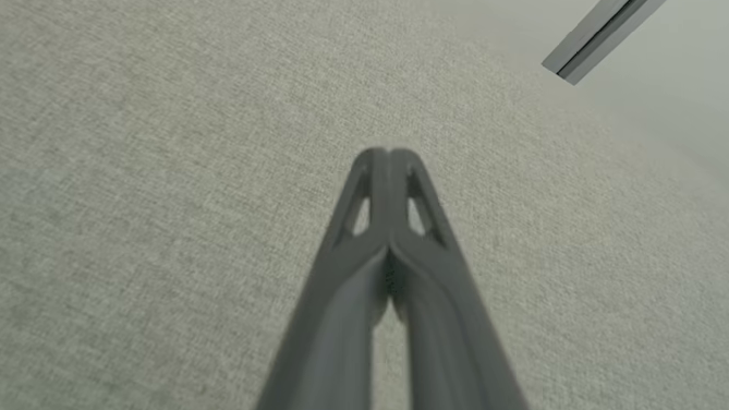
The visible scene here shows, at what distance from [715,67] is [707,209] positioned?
0.40 metres

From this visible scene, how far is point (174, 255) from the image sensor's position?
0.583ft

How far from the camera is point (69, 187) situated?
0.571 ft

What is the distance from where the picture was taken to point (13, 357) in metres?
0.15

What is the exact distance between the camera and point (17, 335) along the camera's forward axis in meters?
0.15

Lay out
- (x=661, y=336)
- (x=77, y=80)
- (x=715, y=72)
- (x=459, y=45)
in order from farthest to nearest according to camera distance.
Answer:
(x=715, y=72)
(x=459, y=45)
(x=661, y=336)
(x=77, y=80)

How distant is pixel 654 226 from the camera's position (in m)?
0.33

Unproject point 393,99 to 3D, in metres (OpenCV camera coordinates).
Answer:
(0.015, -0.055, 0.274)

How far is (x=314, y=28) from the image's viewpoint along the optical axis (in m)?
0.28

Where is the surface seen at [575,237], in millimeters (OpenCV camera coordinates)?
(112, 17, 280)

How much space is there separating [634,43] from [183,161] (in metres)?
0.67

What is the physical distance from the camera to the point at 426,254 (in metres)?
0.08

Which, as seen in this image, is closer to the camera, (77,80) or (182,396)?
(182,396)

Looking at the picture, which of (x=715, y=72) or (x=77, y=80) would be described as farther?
(x=715, y=72)

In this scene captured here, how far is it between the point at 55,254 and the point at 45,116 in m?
0.05

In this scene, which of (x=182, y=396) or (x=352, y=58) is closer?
(x=182, y=396)

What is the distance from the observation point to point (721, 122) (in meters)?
0.73

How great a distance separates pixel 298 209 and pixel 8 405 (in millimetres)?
102

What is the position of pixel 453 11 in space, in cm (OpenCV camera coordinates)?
(7.2, -15.5, 40.9)

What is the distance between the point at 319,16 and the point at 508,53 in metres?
0.18

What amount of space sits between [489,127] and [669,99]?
22.15 inches

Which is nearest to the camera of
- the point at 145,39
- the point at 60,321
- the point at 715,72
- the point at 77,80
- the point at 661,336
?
the point at 60,321

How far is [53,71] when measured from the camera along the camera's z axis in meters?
0.19
